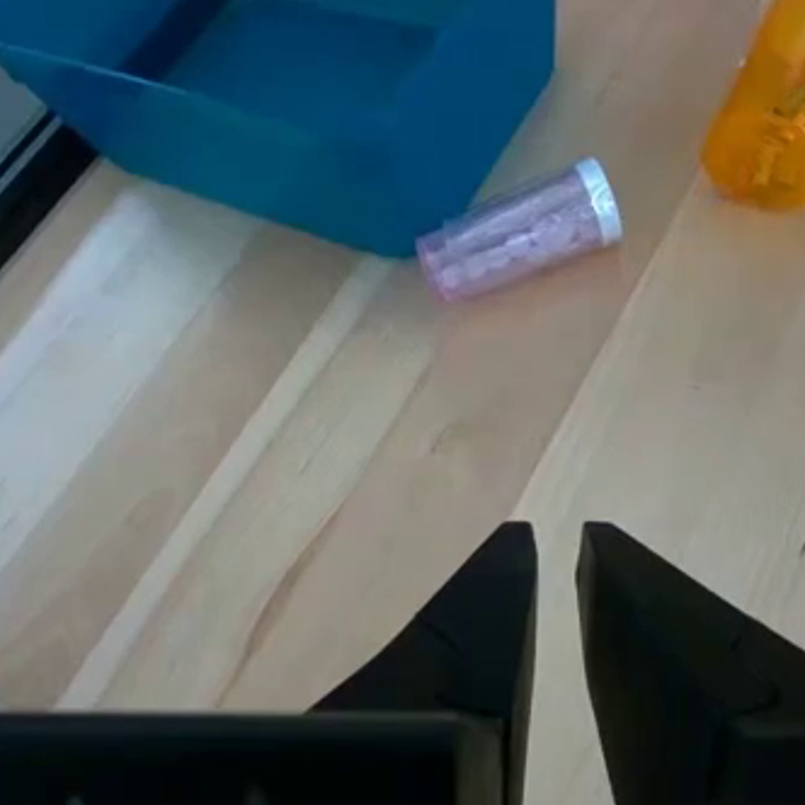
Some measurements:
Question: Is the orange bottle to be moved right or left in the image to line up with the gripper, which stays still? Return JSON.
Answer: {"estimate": "left"}

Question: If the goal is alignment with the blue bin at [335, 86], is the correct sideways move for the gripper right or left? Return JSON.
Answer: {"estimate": "left"}

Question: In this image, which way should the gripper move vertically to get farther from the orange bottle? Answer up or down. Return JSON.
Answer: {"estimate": "down"}

